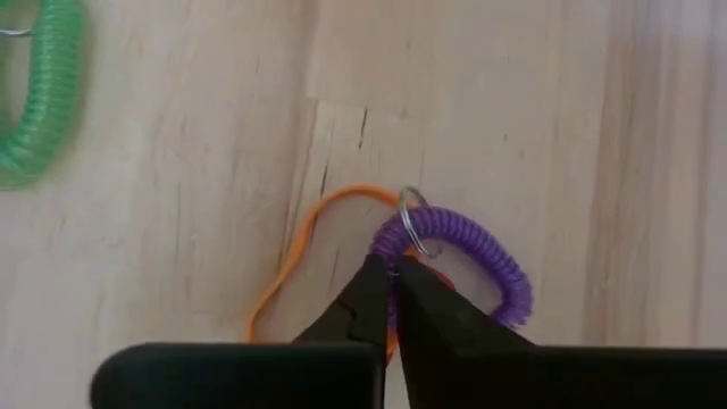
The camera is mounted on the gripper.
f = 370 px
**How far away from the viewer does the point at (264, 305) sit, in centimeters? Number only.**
11.3

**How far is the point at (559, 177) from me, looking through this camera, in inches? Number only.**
5.3

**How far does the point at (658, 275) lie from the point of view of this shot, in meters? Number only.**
0.141

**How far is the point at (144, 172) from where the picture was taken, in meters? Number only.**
0.110

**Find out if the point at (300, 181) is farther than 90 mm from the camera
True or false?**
True

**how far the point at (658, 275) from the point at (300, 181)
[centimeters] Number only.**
14.1

